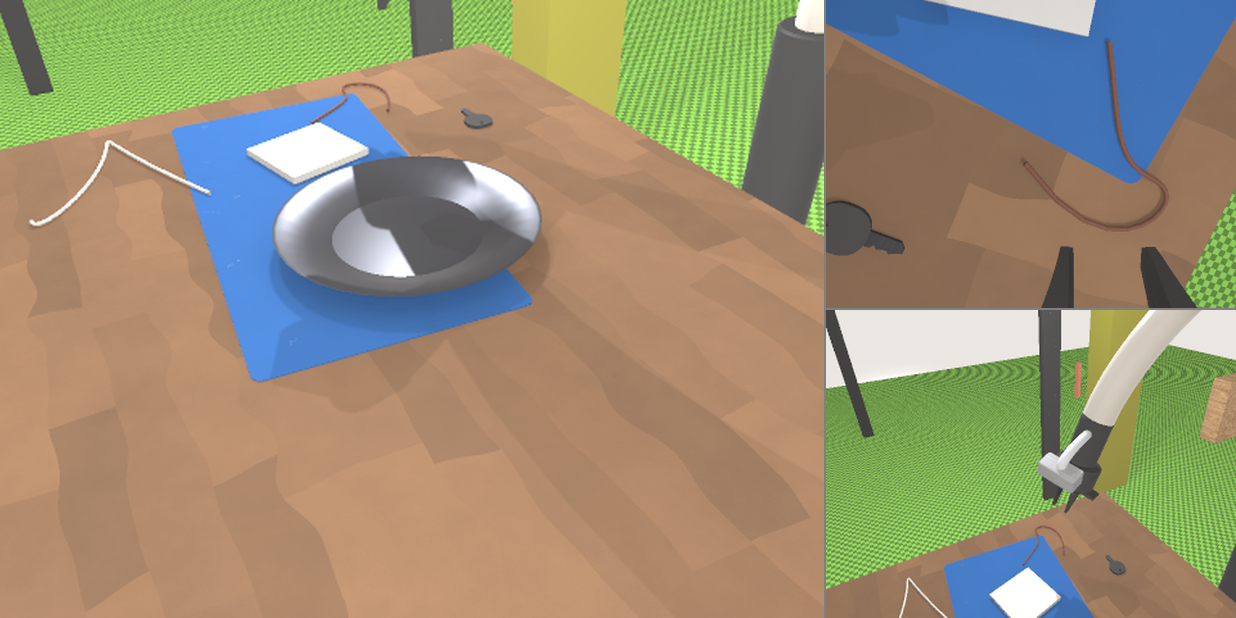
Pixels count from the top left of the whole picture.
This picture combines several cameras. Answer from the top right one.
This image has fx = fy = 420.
Along the gripper's pointing direction, the key lies ahead of the fingertips by 7 centimeters.
Aligning the TCP with the key requires a shift to the left.
